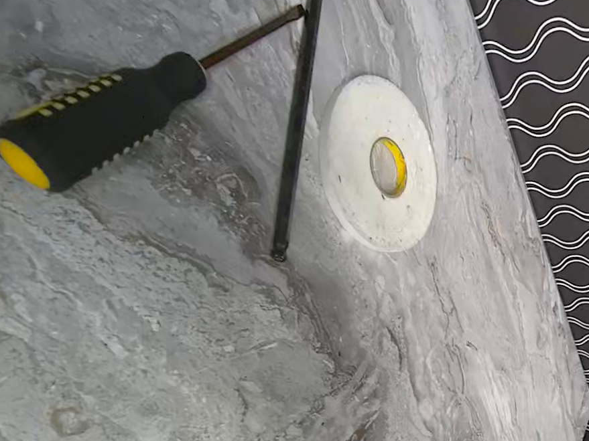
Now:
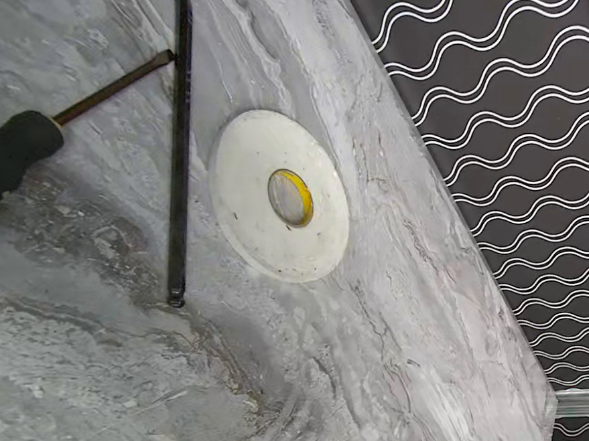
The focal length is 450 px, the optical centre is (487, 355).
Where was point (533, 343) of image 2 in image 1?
[579, 342]
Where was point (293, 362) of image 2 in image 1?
[369, 329]
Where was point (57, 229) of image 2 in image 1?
[187, 170]
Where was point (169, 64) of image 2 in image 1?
[299, 20]
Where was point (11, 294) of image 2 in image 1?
[144, 228]
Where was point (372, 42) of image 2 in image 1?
[475, 17]
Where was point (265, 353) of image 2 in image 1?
[346, 316]
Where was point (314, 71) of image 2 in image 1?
[423, 42]
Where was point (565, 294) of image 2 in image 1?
out of view
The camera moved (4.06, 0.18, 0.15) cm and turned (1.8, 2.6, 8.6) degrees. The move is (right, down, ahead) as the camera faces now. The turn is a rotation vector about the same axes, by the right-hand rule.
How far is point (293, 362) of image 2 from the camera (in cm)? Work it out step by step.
In image 1: (369, 329)
Lens distortion: small
With the camera's turn undone = (369, 329) rotated by (-1.8, -2.6, -8.6) degrees = (346, 363)
Disparity in x = 346 − 293 = 53 px
Pixels from centre = 346 − 487 = -141 px
Depth = (focal length × move right − pixels from centre × move ahead) ÷ disparity = (450 × 4.06 − (-141) × 0.15) ÷ 53 = (1827 − (-21.15)) ÷ 53 = 1848.15 ÷ 53 = 34.9 cm
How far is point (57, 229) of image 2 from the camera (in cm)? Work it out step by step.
In image 1: (187, 170)
Lens distortion: small, but non-square pixels can throw off triangulation
Depth by eye ≈ 23.1 cm
